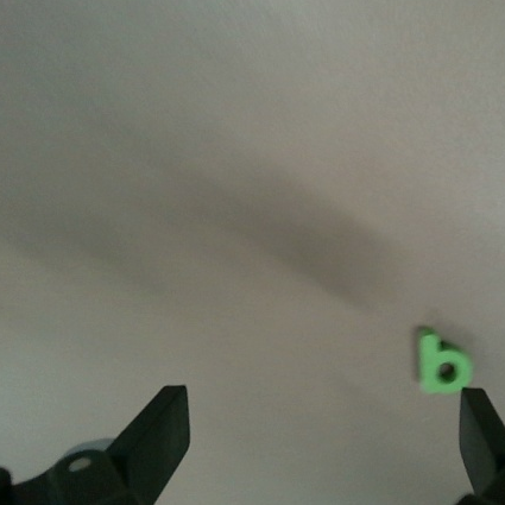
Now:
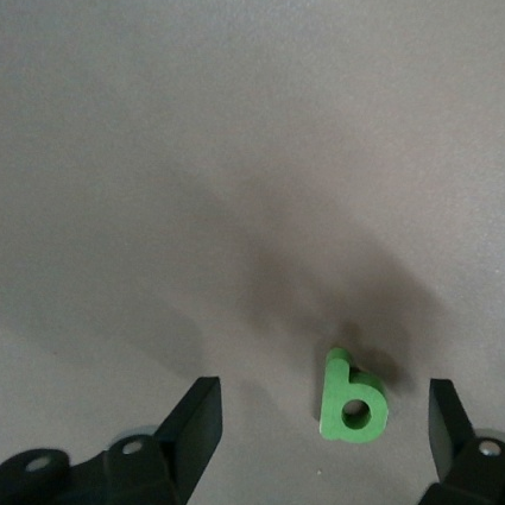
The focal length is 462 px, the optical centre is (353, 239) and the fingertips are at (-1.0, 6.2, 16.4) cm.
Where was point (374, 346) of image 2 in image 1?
[453, 321]
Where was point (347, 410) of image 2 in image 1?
[440, 371]
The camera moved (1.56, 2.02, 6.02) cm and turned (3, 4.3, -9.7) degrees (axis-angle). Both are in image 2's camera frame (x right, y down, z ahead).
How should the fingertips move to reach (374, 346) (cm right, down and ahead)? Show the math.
Match in image 1: (453, 321)
Lens distortion: small
With the camera's turn undone = (453, 321) rotated by (-3, -4.3, 9.7) degrees = (401, 358)
Shift in x = 401 - 374 = 27 px
Pixels from centre = 401 - 353 = 48 px
Depth = (focal length * move right - pixels from centre * move ahead) / shift = (462 * 1.56 - 48 * 6.02) / 27 = (720.72 - 288.96) / 27 = 431.76 / 27 = 16.0 cm
Right of the camera = (x - centre x) * depth / focal length = (374 - 353) * 16.0 / 462 = 0.7 cm
Down from the camera = (y - centre y) * depth / focal length = (346 - 239) * 16.0 / 462 = 3.7 cm
From the fingertips = (right, down, depth) - fingertips = (0.7, 3.7, 16.0) - (-1.0, 6.2, 16.4) = (1.7, -2.5, -0.4) cm
Between the fingers? no
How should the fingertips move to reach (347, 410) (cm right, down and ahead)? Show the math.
Match in image 1: (440, 371)
Lens distortion: small
With the camera's turn undone = (440, 371) rotated by (-3, -4.3, 9.7) degrees = (380, 406)
Shift in x = 380 - 347 = 33 px
Pixels from centre = 380 - 353 = 27 px
Depth = (focal length * move right - pixels from centre * move ahead) / shift = (462 * 1.56 - 27 * 6.02) / 33 = (720.72 - 162.54) / 33 = 558.18 / 33 = 16.9 cm
Right of the camera = (x - centre x) * depth / focal length = (347 - 353) * 16.9 / 462 = -0.2 cm
Down from the camera = (y - centre y) * depth / focal length = (410 - 239) * 16.9 / 462 = 6.3 cm
From the fingertips = (right, down, depth) - fingertips = (-0.2, 6.3, 16.9) - (-1.0, 6.2, 16.4) = (0.8, 0.1, 0.5) cm
Between the fingers? yes
